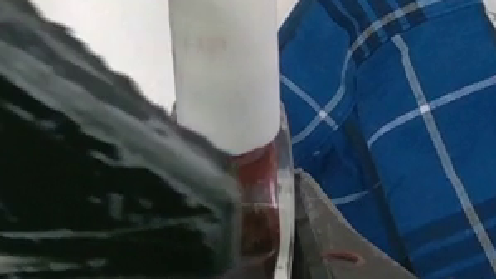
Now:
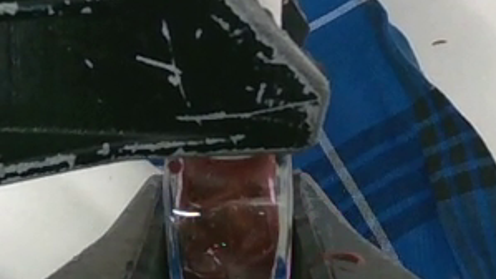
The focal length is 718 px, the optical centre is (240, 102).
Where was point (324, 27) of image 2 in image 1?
[472, 94]
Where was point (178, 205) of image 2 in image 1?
moved
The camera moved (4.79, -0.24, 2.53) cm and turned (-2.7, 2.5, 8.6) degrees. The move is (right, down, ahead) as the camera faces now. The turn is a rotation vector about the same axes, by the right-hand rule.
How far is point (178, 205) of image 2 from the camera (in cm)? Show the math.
Same point in image 1: it moved, so can't triangulate
Depth by eye ≈ 11.0 cm
